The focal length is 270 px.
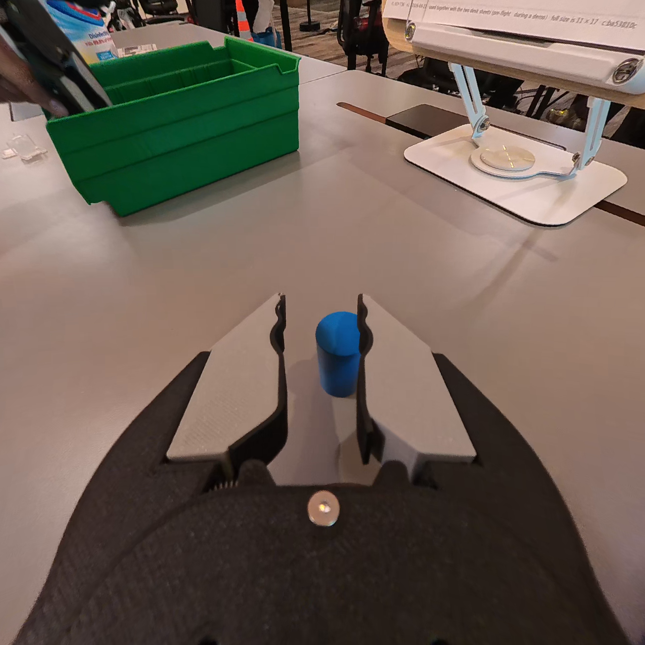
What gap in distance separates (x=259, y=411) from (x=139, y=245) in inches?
12.32

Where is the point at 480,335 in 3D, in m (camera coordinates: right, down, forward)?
(0.124, 0.010, 0.211)

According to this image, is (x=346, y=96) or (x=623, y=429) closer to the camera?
(x=623, y=429)

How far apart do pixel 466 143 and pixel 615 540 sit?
0.449 meters

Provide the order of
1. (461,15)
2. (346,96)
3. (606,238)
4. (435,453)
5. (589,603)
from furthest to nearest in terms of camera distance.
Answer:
(346,96) > (606,238) > (461,15) > (435,453) > (589,603)

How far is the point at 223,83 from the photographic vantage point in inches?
11.70

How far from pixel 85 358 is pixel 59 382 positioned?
0.073 feet

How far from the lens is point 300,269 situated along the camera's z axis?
0.264 m

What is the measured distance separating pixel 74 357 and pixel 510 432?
290mm

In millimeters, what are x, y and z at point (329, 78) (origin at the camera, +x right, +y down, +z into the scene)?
(16, -553, 614)

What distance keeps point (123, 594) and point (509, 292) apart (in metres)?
0.281

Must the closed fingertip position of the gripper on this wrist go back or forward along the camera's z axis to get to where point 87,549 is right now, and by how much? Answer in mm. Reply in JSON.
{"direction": "back", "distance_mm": 105}

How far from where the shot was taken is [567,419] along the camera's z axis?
172mm

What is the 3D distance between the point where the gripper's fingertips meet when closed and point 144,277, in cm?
21.3

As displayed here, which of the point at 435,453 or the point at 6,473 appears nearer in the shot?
the point at 435,453

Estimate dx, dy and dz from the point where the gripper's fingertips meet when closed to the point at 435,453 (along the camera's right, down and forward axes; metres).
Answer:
(0.027, 0.045, -0.089)

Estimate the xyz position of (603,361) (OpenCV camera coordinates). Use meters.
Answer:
(0.201, 0.028, 0.193)

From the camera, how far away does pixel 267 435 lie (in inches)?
2.72

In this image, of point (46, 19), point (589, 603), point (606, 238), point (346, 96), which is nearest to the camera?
point (589, 603)

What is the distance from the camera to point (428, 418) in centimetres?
7.1

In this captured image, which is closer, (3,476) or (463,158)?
(3,476)

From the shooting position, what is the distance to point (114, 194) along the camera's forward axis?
1.012ft

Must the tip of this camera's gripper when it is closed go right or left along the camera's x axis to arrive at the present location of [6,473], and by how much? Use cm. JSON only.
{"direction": "left", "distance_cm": 20.0}

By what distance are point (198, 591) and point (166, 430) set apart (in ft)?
0.119

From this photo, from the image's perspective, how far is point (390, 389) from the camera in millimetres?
79

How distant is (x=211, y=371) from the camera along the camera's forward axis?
0.085 m

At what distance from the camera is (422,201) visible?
12.58 inches
